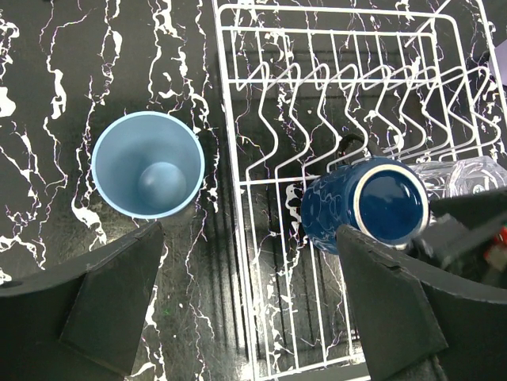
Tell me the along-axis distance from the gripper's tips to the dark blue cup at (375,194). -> Along the tool axis, the dark blue cup at (375,194) sits beyond the tool tip by 8.0 cm.
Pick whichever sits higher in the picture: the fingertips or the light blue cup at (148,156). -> The light blue cup at (148,156) is higher in the picture.
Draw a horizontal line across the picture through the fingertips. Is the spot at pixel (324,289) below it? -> Yes.
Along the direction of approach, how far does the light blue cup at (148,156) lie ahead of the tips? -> Moving straight along its axis, the tool tip reaches the level of the light blue cup at (148,156) after 13.8 cm.
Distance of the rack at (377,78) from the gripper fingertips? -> Straight-line range from the fingertips to the rack at (377,78): 33.3 cm.
